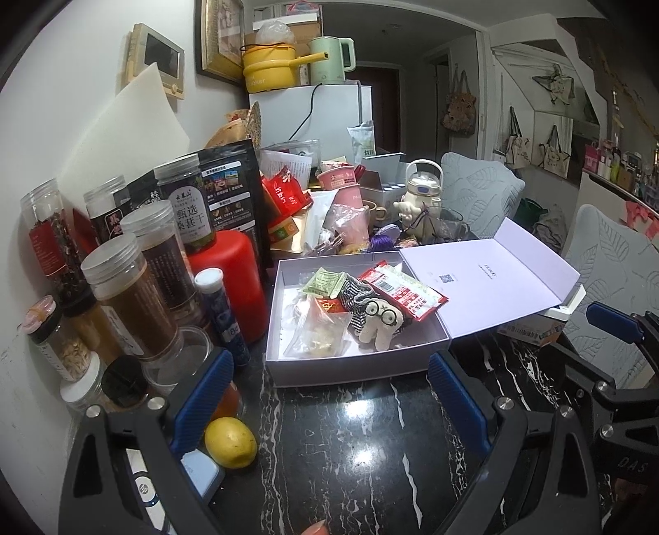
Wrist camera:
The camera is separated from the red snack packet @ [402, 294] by 35 cm.
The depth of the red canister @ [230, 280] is 29 cm.
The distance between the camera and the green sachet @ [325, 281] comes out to 40 cm.
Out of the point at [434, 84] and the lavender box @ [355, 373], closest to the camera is the lavender box @ [355, 373].
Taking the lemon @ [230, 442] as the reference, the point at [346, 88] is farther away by 63 cm.
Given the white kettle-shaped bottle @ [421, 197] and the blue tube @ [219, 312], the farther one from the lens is the white kettle-shaped bottle.
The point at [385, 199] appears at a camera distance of 63 cm.
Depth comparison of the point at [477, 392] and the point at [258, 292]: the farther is the point at [258, 292].
